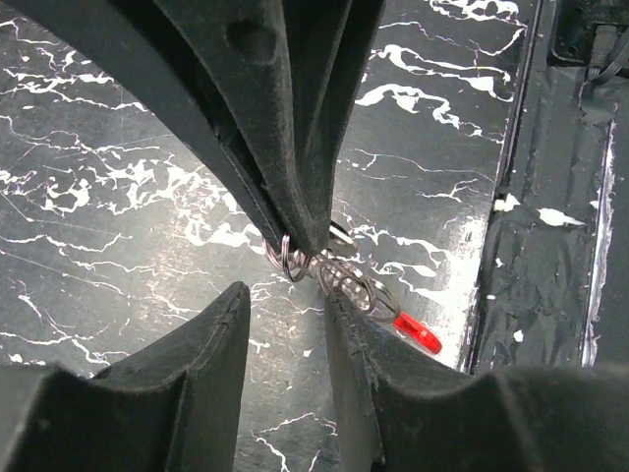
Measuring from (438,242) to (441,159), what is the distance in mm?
66

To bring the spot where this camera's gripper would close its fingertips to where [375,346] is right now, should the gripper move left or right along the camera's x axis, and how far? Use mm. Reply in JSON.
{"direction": "right", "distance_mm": 23}

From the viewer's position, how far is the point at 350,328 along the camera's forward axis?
98 millimetres

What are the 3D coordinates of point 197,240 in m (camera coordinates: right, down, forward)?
(-0.090, 0.003, 0.322)

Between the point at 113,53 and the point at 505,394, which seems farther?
the point at 113,53

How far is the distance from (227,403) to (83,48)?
0.254 feet

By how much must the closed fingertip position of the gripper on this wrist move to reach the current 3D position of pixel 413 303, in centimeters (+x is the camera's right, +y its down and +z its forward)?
(7.8, 2.7, 14.7)

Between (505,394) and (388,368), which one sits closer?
(505,394)

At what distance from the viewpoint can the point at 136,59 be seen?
0.076 metres

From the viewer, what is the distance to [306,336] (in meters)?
0.294

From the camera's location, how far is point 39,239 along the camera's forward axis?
0.333 meters

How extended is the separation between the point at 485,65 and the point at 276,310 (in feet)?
0.850

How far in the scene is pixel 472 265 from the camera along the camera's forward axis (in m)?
0.302

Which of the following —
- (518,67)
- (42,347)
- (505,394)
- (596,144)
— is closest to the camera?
(505,394)

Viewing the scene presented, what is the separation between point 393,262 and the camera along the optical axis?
1.004 ft

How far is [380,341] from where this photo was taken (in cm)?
9.0

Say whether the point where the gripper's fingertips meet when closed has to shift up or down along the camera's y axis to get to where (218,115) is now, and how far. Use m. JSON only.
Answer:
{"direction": "up", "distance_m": 0.045}

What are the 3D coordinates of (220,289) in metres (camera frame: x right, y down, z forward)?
(-0.069, 0.039, 0.309)

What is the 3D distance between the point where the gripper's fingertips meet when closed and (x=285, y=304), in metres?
0.156

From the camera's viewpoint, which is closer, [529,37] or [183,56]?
[183,56]

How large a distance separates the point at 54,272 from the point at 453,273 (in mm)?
303

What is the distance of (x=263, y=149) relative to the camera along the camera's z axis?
93 mm

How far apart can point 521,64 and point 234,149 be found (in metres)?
0.336

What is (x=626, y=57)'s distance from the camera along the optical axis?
33.2 cm

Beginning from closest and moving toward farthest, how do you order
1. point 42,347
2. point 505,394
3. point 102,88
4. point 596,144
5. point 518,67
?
point 505,394 → point 42,347 → point 596,144 → point 518,67 → point 102,88

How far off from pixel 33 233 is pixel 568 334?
0.405 m

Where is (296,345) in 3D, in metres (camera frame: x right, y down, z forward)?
(-0.013, 0.076, 0.292)
